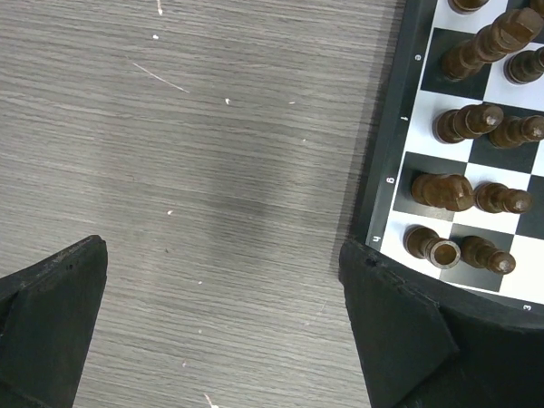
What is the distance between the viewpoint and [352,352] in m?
0.237

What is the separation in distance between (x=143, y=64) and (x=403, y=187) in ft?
0.523

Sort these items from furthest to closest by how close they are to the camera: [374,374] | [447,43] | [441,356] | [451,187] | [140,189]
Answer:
1. [140,189]
2. [447,43]
3. [451,187]
4. [374,374]
5. [441,356]

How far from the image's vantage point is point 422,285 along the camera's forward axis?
0.101 metres

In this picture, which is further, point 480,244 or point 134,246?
point 134,246

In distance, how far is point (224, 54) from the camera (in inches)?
8.67

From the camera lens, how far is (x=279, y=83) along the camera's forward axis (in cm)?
22.2

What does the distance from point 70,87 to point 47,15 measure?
44 mm

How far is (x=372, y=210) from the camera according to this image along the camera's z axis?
0.214m

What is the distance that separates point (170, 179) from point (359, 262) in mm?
134

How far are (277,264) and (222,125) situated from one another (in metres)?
0.087

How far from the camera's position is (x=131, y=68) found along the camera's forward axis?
220mm

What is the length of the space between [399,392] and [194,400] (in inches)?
6.89

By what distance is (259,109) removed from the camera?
223mm

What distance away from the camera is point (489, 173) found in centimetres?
21.1

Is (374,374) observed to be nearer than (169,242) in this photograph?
Yes

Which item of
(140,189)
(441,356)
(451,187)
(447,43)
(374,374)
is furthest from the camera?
(140,189)

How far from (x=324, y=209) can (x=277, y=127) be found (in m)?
0.054

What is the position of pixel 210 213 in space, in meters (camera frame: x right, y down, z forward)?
(-0.036, 0.006, 0.228)

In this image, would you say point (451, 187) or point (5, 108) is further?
point (5, 108)

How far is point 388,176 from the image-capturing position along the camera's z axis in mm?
211

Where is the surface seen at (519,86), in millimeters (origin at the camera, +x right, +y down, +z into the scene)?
(122, -58, 207)

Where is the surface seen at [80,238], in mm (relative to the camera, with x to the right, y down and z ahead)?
(-117, 21, 228)
